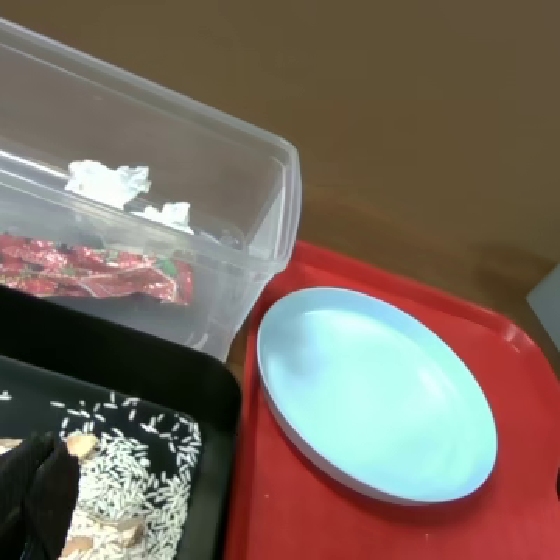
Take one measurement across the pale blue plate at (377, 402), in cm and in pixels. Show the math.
Physical span ≈ 18.2 cm
Edges: (267, 312), (482, 484)
Span in pixels = √((482 - 267)² + (484 - 312)²) = 275 px
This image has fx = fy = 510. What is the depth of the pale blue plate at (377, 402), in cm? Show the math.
Distance from the camera = focal length · physical span / span in pixels = 510 · 18.2 / 275 = 33.8 cm
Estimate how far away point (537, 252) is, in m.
0.684
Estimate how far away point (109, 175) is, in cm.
34.2
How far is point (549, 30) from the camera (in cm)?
52.4
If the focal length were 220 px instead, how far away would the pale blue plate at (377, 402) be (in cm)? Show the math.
Distance from the camera = focal length · physical span / span in pixels = 220 · 18.2 / 275 = 14.6 cm
